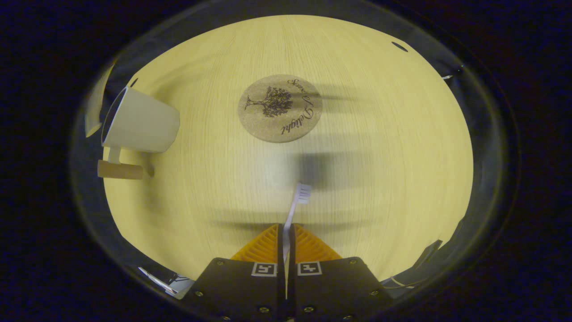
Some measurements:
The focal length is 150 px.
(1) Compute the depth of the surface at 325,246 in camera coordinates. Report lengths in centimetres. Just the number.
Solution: 9.5
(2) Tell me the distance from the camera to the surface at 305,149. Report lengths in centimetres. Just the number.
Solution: 14.1
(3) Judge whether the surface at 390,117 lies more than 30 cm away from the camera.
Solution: no
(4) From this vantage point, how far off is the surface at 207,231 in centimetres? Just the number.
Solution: 14.4
